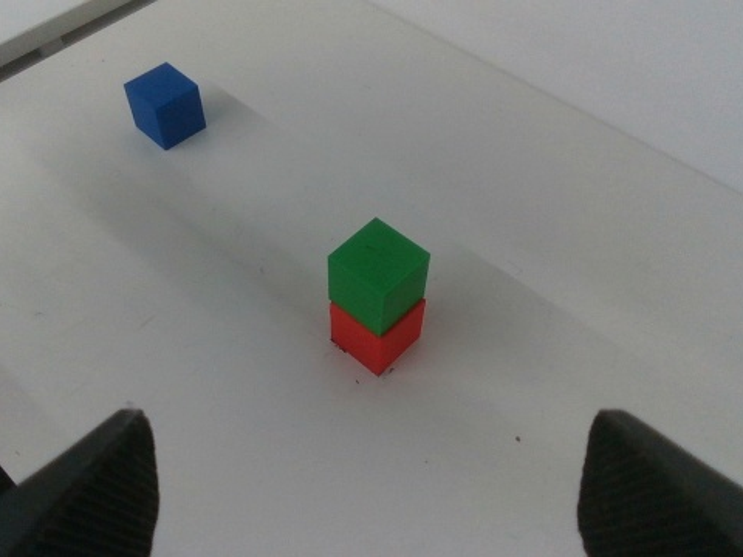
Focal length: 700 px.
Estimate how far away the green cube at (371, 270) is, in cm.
50.1
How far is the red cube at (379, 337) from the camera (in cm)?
53.7
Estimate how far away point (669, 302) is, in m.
0.57
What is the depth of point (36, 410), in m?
0.52
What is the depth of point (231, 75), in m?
0.73
